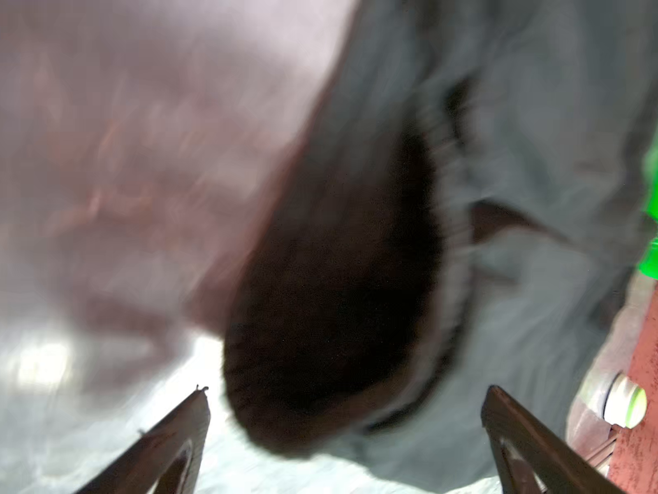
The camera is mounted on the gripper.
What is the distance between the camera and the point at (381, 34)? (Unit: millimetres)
123
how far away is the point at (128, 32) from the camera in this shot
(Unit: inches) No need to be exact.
3
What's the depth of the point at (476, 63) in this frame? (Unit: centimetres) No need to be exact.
13
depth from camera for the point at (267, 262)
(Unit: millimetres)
122
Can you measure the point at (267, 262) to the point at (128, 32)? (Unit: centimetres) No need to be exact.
8
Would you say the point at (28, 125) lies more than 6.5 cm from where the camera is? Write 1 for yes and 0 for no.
1
